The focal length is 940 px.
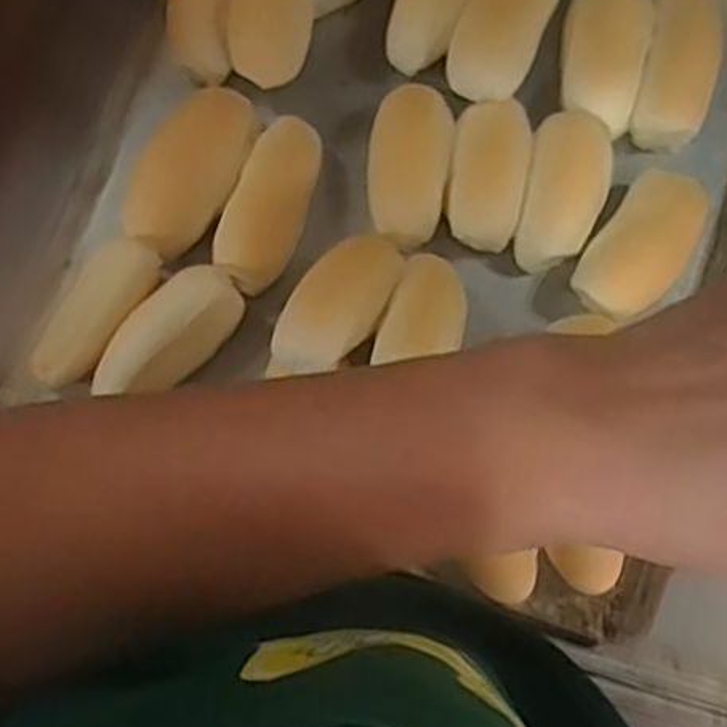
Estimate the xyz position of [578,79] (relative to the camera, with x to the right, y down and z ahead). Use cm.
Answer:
(10.8, -14.3, 46.4)

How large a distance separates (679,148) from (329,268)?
0.629 feet

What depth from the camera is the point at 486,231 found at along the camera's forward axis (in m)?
0.460

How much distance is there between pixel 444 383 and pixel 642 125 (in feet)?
0.935

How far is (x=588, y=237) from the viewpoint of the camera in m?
0.458

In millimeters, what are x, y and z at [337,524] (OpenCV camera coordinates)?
(-7, 40, 238)

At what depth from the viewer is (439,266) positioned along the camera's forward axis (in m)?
0.456

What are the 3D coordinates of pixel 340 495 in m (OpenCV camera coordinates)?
(-0.006, 0.033, 0.237)

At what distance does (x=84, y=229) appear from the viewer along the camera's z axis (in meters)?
0.480

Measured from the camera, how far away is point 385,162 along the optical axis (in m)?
0.464

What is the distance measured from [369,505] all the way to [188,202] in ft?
0.861

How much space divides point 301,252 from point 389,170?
6.1cm

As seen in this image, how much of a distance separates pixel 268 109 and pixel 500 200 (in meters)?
0.129

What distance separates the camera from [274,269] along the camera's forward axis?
468 mm

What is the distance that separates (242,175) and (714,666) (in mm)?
327

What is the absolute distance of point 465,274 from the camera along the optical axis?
469 millimetres

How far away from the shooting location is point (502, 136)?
0.454 metres

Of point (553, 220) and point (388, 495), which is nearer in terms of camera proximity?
point (388, 495)

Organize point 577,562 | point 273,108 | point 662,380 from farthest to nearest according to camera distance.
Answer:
point 273,108, point 577,562, point 662,380

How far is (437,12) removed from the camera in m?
0.459

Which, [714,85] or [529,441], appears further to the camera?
[714,85]

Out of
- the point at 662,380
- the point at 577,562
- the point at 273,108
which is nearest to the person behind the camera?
the point at 662,380

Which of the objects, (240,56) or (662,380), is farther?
(240,56)
